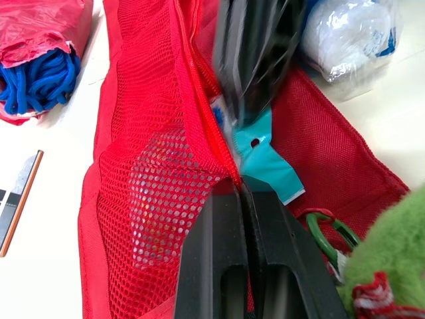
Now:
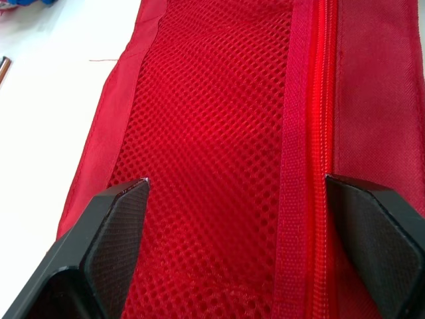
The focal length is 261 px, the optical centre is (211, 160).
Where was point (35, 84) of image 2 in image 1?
[54, 165]
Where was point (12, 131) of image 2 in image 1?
[40, 204]
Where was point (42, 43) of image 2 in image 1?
[60, 133]
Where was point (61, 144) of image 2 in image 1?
[64, 208]
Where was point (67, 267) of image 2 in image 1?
on the gripper
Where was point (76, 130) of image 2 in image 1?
[72, 195]
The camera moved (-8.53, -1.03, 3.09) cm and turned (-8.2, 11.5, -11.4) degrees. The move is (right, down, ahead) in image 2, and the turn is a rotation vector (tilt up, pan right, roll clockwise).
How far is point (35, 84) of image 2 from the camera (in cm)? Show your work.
In image 1: (54, 165)
Lens distortion: small
Without the rotation = (54, 165) rotated by (8.2, -11.5, 11.4) degrees = (-25, 82)
Parallax in x = -25 − 35 = -60 px
Pixels from centre = -25 − 211 = -236 px
Depth = (focal length × move right − pixels from centre × move ahead) / parallax = (261 × (-8.53) − (-236) × 3.09) / (-60) = (-2226.33 − (-729.24)) / (-60) = -1497.09 / (-60) = 25.0 cm
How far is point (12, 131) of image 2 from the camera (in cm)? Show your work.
In image 1: (40, 204)
Lens distortion: small
Without the rotation = (40, 204) rotated by (8.2, -11.5, 11.4) degrees = (-49, 125)
Parallax in x = -49 − 12 = -61 px
Pixels from centre = -49 − 211 = -260 px
Depth = (focal length × move right − pixels from centre × move ahead) / parallax = (261 × (-8.53) − (-260) × 3.09) / (-61) = (-2226.33 − (-803.4)) / (-61) = -1422.93 / (-61) = 23.3 cm
